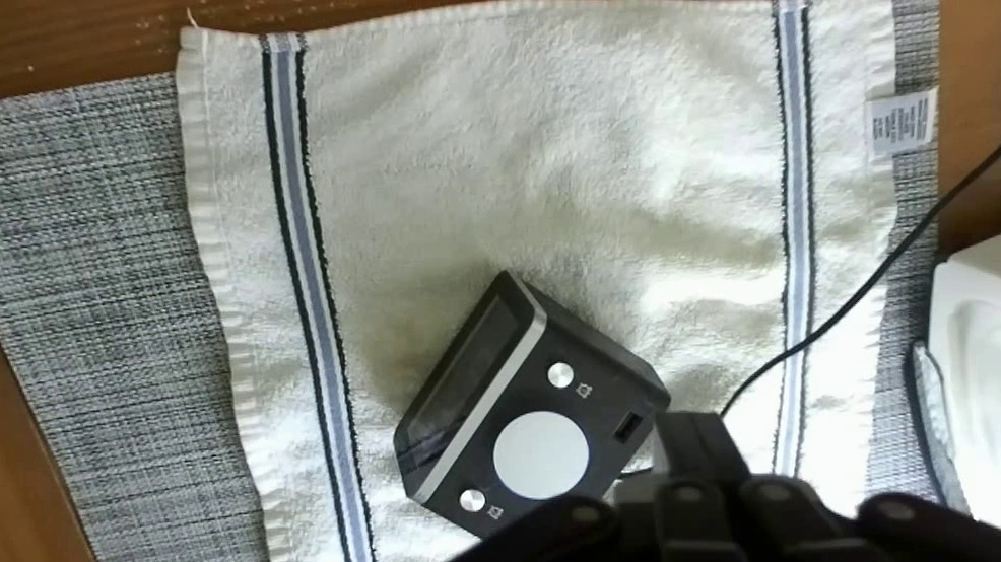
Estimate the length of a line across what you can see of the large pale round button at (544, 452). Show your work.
Real size ≈ 3.9 cm
Endpoints: (500, 475), (582, 434)
Size in the image = sqrt((582 - 500)^2 + (475 - 434)^2) = 92 px
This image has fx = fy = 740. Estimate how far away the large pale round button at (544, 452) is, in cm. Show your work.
Distance = focal length * real size / size in the image = 740 * 3.9 / 92 = 31.4 cm
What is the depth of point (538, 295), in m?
0.33
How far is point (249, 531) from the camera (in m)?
0.38
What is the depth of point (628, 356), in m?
0.34
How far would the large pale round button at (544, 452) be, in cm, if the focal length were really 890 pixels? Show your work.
Distance = focal length * real size / size in the image = 890 * 3.9 / 92 = 37.7 cm
